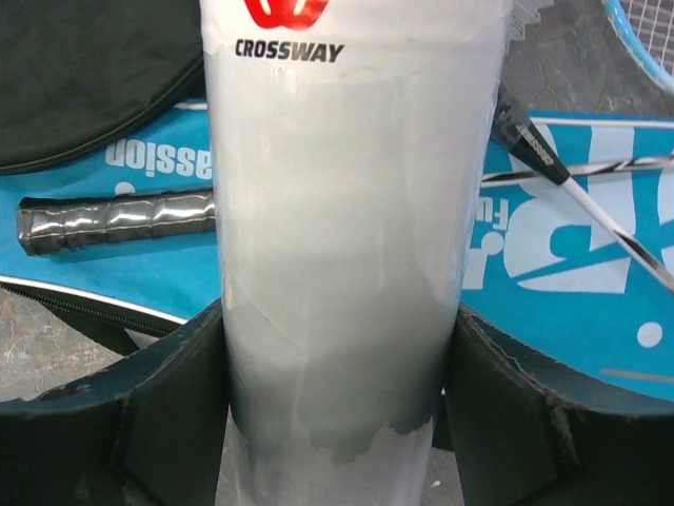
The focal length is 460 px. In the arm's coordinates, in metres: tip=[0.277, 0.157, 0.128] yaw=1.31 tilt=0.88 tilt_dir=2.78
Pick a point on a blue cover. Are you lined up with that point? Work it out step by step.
Blue cover: at (555, 284)
Where the gripper would land if it went straight down: (339, 305)
Error right in the image ≈ 0.141 m
Error up in the image ≈ -0.003 m
Image right, in the arm's axes = (cos(yaw), sin(yaw)) = (cos(1.31), sin(1.31)) = (0.258, 0.966)
Image up, in the arm's axes = (-sin(yaw), cos(yaw)) = (-0.966, 0.258)
Move = error right · image right + error up · image up = 0.141 · (0.258, 0.966) + (-0.003) · (-0.966, 0.258) = (0.039, 0.135) m
New position = tip + move = (0.277, 0.157) + (0.039, 0.135) = (0.316, 0.292) m
Length of the move = √(0.039² + 0.135²) = 0.141 m
Lined up (within 0.02 m)? 0.141 ≥ 0.02, so no
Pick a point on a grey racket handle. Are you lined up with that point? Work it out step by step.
Grey racket handle: at (68, 224)
Where the gripper would land if it went straight down: (339, 305)
Error right in the image ≈ -0.123 m
Error up in the image ≈ 0.030 m
Image right, in the arm's axes = (cos(yaw), sin(yaw)) = (cos(1.31), sin(1.31)) = (0.258, 0.966)
Image up, in the arm's axes = (-sin(yaw), cos(yaw)) = (-0.966, 0.258)
Move = error right · image right + error up · image up = -0.123 · (0.258, 0.966) + 0.030 · (-0.966, 0.258) = (-0.061, -0.111) m
New position = tip + move = (0.277, 0.157) + (-0.061, -0.111) = (0.216, 0.046) m
Length of the move = √((-0.061)² + (-0.111)²) = 0.127 m
Lined up (within 0.02 m)? 0.127 ≥ 0.02, so no
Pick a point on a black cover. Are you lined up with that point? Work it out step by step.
Black cover: at (38, 78)
Where the gripper would land if it went straight down: (339, 305)
Error right in the image ≈ -0.137 m
Error up in the image ≈ 0.101 m
Image right, in the arm's axes = (cos(yaw), sin(yaw)) = (cos(1.31), sin(1.31)) = (0.258, 0.966)
Image up, in the arm's axes = (-sin(yaw), cos(yaw)) = (-0.966, 0.258)
Move = error right · image right + error up · image up = -0.137 · (0.258, 0.966) + 0.101 · (-0.966, 0.258) = (-0.133, -0.106) m
New position = tip + move = (0.277, 0.157) + (-0.133, -0.106) = (0.144, 0.051) m
Length of the move = √((-0.133)² + (-0.106)²) = 0.170 m
Lined up (within 0.02 m)? 0.170 ≥ 0.02, so no
